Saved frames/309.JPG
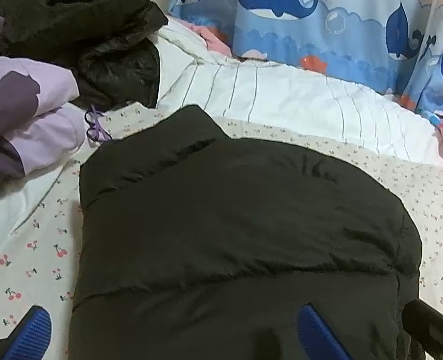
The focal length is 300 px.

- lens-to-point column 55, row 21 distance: 0.446 meters
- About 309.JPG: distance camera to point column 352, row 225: 0.191 meters
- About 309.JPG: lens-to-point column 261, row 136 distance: 0.635 meters
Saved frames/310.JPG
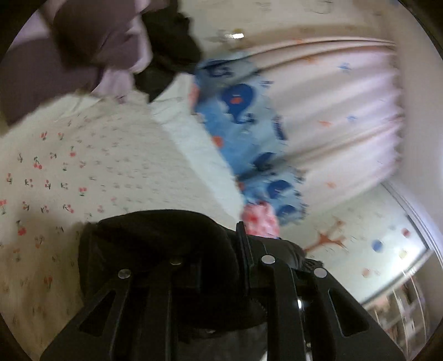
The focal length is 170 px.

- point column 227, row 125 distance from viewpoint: 1.040 meters
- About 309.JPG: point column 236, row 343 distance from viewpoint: 0.128 meters
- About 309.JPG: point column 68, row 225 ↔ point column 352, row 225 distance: 0.314 meters
